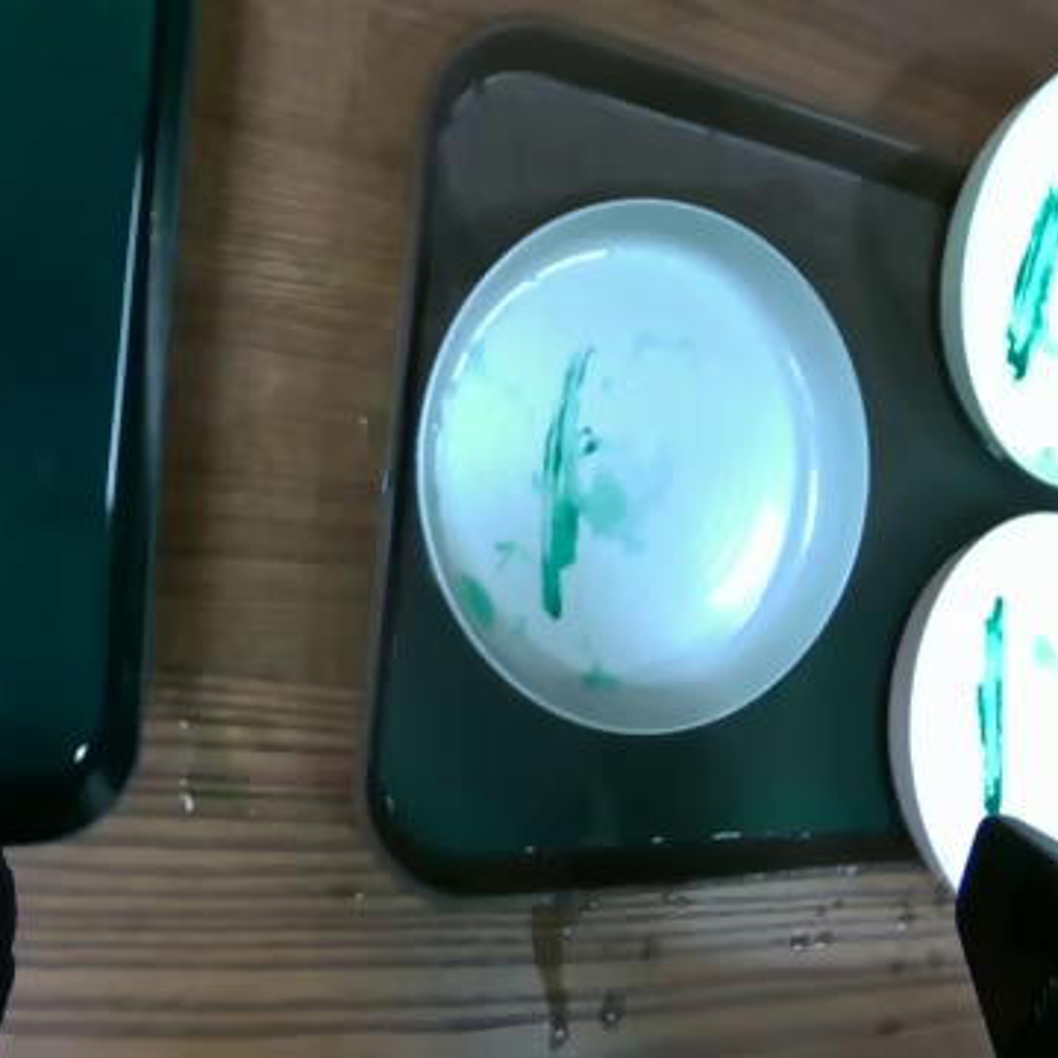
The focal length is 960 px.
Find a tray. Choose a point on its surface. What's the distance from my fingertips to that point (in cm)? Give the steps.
Where the fingertips would meet: at (475, 869), depth ≈ 9.5 cm
Tray: at (521, 803), depth ≈ 33.9 cm
Forward = object depth - fingertip depth = 33.9 - 9.5 = 24.4 cm
Right of the fingertips ≈ 1.4 cm
Down from the fingertips ≈ 6.3 cm
Straight-line distance = √(forward² + right² + down²) = √(24.4² + 1.4² + 6.3²) = 25.2 cm
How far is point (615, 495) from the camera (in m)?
0.344
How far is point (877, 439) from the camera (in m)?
0.399
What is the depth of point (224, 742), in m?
0.298
